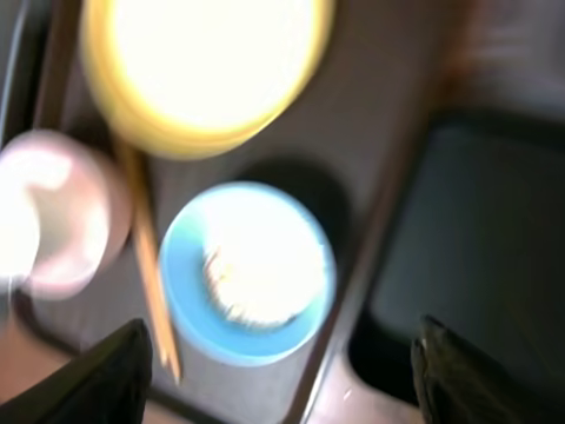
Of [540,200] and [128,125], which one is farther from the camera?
[128,125]

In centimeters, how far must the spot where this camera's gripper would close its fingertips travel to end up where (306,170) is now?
19.9

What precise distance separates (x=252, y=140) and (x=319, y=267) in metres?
0.11

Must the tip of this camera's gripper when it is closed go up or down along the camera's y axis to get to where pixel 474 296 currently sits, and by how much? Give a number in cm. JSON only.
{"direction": "down", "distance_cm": 2.3}

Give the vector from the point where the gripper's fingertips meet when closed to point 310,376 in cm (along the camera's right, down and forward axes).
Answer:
(2.4, 9.5, 20.7)

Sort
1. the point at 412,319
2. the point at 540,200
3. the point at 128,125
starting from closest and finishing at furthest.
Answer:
the point at 540,200 → the point at 412,319 → the point at 128,125

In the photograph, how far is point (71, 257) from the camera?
11.10 inches

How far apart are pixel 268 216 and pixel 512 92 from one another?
17.9 cm

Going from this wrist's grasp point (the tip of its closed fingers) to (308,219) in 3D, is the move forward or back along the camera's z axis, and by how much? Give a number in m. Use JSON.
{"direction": "forward", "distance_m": 0.190}

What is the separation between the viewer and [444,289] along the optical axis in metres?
0.27

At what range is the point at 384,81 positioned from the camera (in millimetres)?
260

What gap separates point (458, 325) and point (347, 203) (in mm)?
115

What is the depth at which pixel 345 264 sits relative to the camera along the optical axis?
0.28 metres

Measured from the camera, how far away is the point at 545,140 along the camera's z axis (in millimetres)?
234

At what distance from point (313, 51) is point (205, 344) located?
0.754 ft

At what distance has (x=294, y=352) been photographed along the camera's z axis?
30.4 cm

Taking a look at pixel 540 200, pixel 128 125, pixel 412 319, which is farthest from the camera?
pixel 128 125

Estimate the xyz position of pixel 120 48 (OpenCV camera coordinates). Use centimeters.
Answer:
(-12.9, -13.0, 29.8)

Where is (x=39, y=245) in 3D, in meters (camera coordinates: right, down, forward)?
(-0.162, 0.022, 0.250)

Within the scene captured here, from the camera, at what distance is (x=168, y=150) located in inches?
12.13

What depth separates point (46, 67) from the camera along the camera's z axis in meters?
0.32

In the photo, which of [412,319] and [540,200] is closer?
[540,200]

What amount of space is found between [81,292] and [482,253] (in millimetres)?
337

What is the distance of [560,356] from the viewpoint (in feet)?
0.83

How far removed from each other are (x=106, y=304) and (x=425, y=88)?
0.32m

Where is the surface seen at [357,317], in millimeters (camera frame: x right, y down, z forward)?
(55, 78, 284)

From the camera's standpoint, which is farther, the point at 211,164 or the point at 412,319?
the point at 211,164
